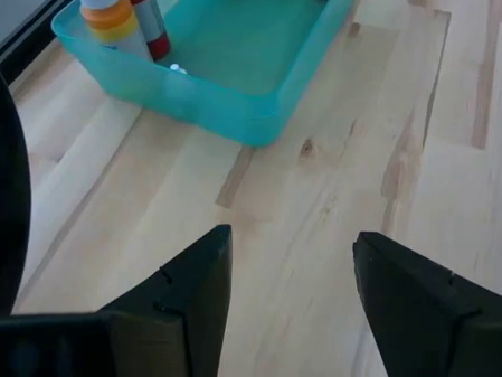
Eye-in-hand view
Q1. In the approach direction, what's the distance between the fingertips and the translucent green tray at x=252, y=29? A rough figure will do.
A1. 28 centimeters

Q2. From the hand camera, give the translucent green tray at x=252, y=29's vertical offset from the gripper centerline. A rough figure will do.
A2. 7 centimeters up

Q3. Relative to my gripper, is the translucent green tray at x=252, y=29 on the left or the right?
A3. left

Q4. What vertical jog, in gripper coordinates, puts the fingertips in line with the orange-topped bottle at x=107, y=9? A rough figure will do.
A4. 8 centimeters up

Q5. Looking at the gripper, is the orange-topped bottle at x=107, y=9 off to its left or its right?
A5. left

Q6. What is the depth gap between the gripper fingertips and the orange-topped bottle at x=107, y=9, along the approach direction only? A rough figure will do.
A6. 18 centimeters

